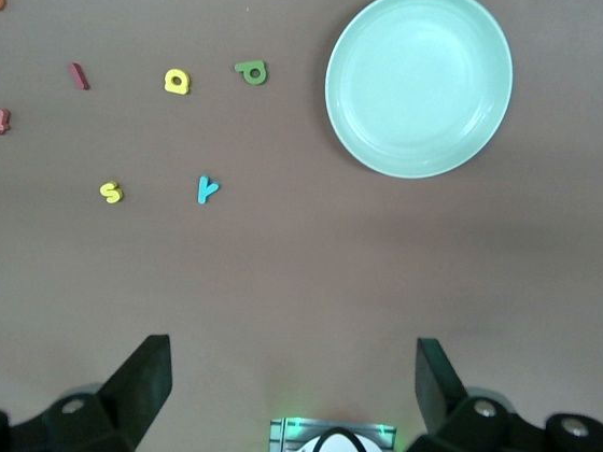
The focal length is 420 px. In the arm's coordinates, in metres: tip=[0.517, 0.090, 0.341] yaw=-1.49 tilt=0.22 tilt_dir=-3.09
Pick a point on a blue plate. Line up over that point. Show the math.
Blue plate: at (419, 85)
Going straight down, the gripper lands at: (314, 150)
Offset right in the picture ≈ 0.117 m
Offset up in the picture ≈ 0.074 m
Picture right, in the arm's axes = (cos(yaw), sin(yaw)) = (cos(-1.49), sin(-1.49)) = (0.081, -0.997)
Picture up, in the arm's axes = (-sin(yaw), cos(yaw)) = (0.997, 0.081)
Move = offset right * picture right + offset up * picture up = 0.117 * (0.081, -0.997) + 0.074 * (0.997, 0.081) = (0.083, -0.111) m
Goal = tip + move = (0.517, 0.090) + (0.083, -0.111) = (0.600, -0.021) m
Length of the move = sqrt(0.083^2 + (-0.111)^2) = 0.139 m
Lined up to begin with (within 0.02 m)? 0.139 >= 0.02, so no
